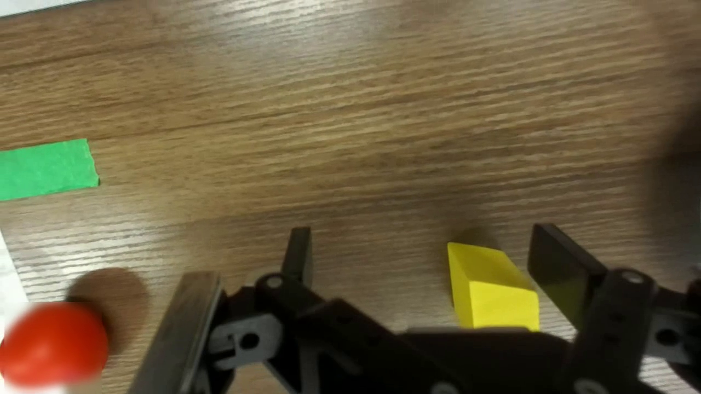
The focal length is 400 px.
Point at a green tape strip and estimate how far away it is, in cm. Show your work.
Location: (50, 170)
Edge pixels: (42, 144), (50, 193)
Span in the image = sqrt((50 - 42)^2 + (193 - 144)^2) = 50 px
Physical span: about 2.4 cm
Distance from the camera = focal length * physical span / span in the image = 400 * 2.4 / 50 = 19.2 cm
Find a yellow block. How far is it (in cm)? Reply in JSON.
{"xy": [492, 289], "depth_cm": 16.1}
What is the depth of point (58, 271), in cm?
21.0
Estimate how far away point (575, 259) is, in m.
0.130
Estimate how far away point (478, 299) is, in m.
0.162
